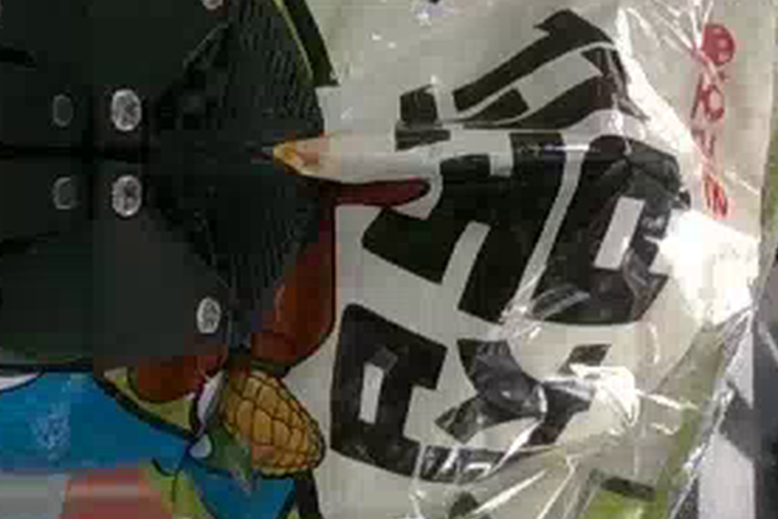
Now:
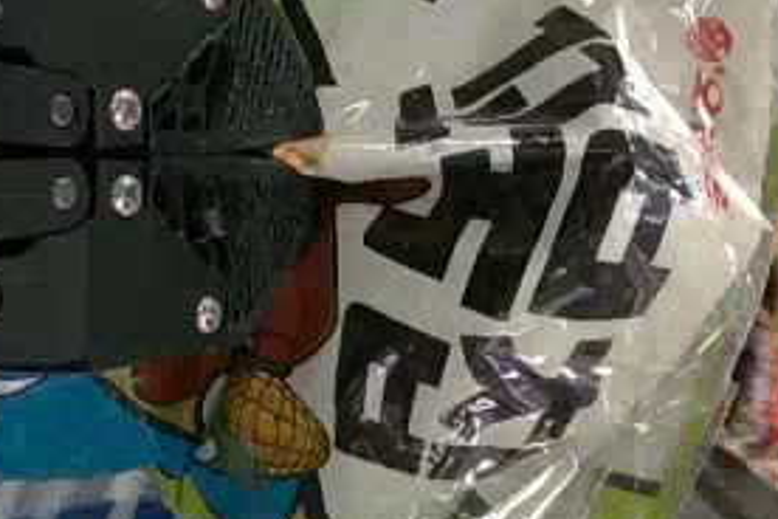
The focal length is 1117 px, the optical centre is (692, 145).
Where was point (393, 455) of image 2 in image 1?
moved
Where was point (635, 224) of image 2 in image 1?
moved
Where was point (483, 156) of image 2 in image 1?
moved
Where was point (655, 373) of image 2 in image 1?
moved
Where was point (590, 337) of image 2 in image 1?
moved
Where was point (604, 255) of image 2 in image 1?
moved
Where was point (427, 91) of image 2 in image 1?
moved
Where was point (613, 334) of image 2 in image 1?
moved
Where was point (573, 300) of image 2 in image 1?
moved
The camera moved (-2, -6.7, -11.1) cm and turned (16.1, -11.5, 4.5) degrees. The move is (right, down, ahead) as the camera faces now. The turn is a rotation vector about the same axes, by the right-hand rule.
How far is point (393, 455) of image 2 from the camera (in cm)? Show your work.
Same point in image 1: it moved, so can't triangulate
Estimated depth ~ 15.5 cm
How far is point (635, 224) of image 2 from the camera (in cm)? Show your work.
Same point in image 1: it moved, so can't triangulate
Estimated depth ~ 16.0 cm
